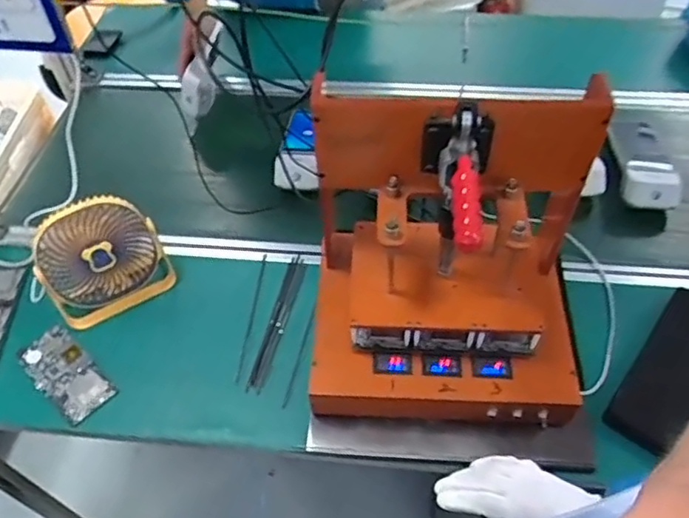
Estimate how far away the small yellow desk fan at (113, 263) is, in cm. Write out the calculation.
Endpoints: (38, 281), (155, 227)
Actual size ≈ 18.5 cm
Size in pixels = √((155 - 38)² + (281 - 227)²) = 129 px
Focal length ≈ 590 px
Distance from the camera = focal length · actual size / size in pixels = 590 · 18.5 / 129 = 84.6 cm
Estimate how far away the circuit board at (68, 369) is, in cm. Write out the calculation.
Endpoints: (35, 340), (94, 411)
Actual size ≈ 12.7 cm
Size in pixels = √((94 - 35)² + (411 - 340)²) = 92 px
Distance from the camera = focal length · actual size / size in pixels = 590 · 12.7 / 92 = 81.4 cm
